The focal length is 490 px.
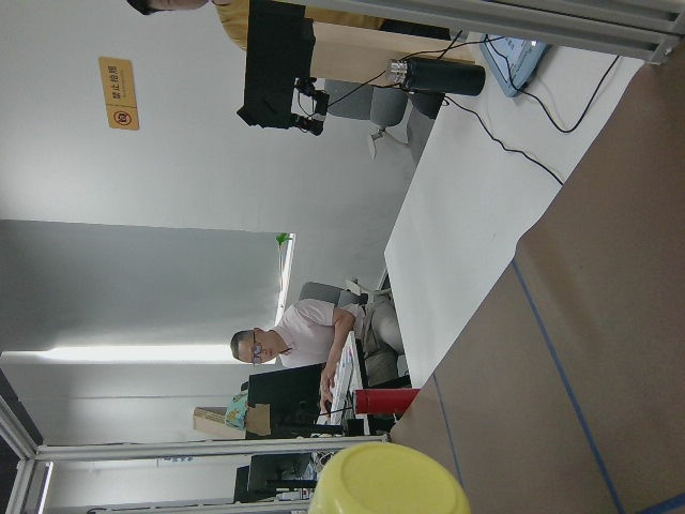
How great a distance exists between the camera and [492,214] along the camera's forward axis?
1.09 meters

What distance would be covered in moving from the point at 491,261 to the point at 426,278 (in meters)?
0.37

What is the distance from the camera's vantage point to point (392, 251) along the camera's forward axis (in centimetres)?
175.5

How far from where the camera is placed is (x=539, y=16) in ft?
1.55

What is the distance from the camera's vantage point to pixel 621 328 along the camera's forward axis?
1.933ft

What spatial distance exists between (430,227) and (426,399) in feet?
1.66

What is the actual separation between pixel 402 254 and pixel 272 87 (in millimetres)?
706

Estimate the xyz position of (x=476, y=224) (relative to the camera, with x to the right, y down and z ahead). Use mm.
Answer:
(311, -73, 1158)

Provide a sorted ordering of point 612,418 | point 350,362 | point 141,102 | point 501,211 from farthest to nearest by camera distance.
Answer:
point 141,102
point 350,362
point 501,211
point 612,418

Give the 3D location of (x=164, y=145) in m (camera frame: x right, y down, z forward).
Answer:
(-1.013, -0.623, 2.793)

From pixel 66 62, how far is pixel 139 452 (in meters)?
2.01

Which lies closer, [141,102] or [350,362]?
[350,362]

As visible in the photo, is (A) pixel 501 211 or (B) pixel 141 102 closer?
(A) pixel 501 211

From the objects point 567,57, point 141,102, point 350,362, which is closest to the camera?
point 567,57

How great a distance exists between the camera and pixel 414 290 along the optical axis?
1529mm

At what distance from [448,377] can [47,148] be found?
2636mm

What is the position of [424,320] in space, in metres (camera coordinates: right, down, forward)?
(0.235, 0.190, 1.442)

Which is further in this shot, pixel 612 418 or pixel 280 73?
pixel 280 73

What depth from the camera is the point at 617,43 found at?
506mm

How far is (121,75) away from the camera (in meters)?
2.47

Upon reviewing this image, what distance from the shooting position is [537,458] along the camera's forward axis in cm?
73.7

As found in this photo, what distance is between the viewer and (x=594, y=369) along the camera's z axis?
630 millimetres

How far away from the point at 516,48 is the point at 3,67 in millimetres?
2484
